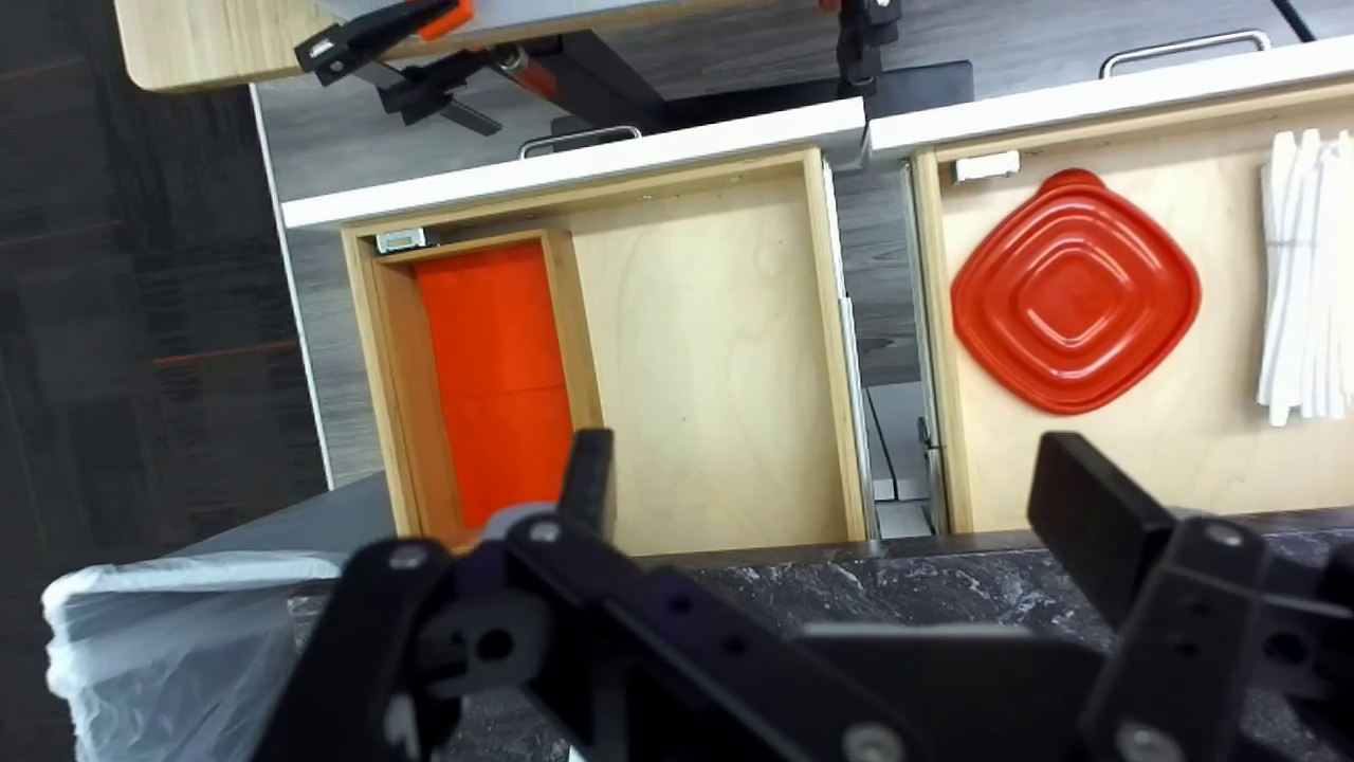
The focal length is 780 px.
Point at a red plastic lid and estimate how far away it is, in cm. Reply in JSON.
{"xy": [1074, 295], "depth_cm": 59.9}
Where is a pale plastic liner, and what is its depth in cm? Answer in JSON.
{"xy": [200, 570], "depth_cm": 81.7}
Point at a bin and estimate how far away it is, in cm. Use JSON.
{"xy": [175, 668], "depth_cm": 94.9}
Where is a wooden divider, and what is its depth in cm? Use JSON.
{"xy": [573, 327], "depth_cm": 65.0}
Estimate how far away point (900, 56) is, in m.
1.30
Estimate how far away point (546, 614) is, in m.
0.11
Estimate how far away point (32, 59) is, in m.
1.60
